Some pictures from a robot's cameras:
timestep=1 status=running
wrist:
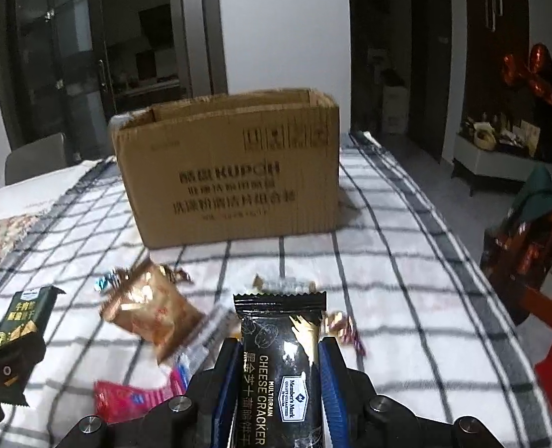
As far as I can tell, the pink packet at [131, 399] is 16.4 centimeters from the camera.
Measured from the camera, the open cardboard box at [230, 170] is 30.6 centimeters away.
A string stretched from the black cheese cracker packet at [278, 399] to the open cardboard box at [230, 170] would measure 24.3 centimeters.
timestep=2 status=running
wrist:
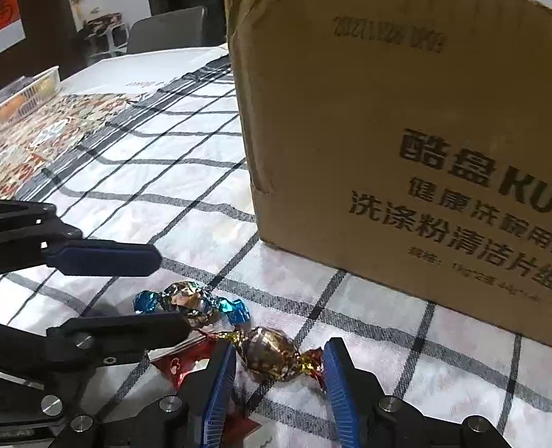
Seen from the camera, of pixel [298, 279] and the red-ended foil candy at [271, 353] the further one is pixel [298, 279].
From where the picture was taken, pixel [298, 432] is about 10.9 centimeters away.
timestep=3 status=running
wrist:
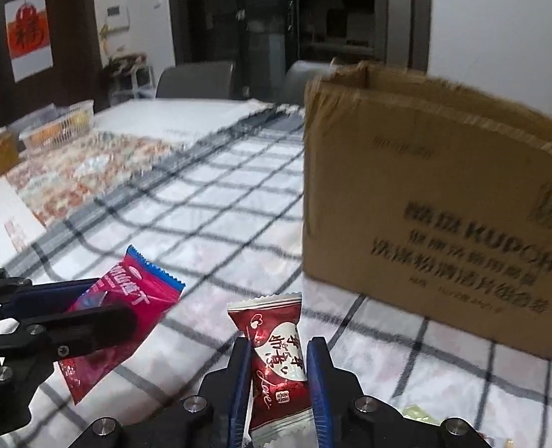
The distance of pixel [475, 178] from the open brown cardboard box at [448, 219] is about 3.1 centimeters.
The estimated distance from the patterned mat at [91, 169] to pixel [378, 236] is 52.4 centimeters.
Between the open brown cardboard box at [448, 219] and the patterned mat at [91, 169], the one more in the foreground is the open brown cardboard box.
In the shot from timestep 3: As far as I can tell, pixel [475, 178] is 13.3 centimeters from the camera.
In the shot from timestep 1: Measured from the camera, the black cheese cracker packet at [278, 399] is 9.9 centimeters away.
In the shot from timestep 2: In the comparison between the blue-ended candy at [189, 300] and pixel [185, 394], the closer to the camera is pixel [185, 394].
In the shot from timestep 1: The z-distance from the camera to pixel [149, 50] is 321.8 centimeters.
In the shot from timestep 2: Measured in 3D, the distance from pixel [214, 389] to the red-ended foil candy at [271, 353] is 4.2 centimeters.
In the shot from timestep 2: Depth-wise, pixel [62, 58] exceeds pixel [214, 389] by 147.5 centimeters.
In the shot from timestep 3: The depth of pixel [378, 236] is 18.7 centimeters.
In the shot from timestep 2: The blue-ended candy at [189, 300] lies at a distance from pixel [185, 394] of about 6.8 centimeters.
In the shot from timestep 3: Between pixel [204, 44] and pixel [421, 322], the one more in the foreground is pixel [421, 322].
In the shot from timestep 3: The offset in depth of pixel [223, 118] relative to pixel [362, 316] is 44.8 centimeters.
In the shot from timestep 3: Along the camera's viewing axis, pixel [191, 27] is 173.8 centimeters out.
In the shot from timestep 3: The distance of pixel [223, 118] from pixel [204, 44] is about 152.8 centimeters.
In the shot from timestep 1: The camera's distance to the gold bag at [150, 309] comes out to 21.5 centimeters.
